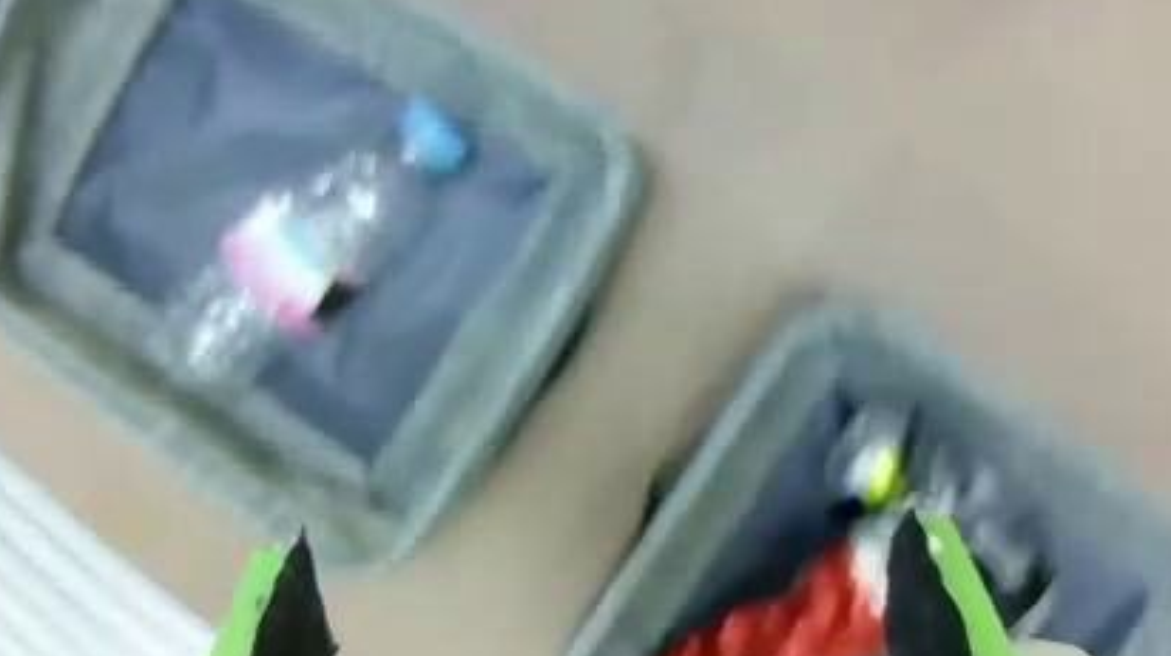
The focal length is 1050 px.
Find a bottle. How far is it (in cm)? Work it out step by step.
Pixel: (319, 234)
Edges: (262, 198), (355, 291)
Size in pixels = √((355 − 262)² + (291 − 198)²) = 132 px
Actual size ≈ 5.7 cm
Distance from the camera = focal length × actual size ÷ size in pixels = 1050 × 5.7 ÷ 132 = 45.3 cm
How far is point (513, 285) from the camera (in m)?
0.468
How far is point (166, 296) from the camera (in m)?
0.494
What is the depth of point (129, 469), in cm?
50.8
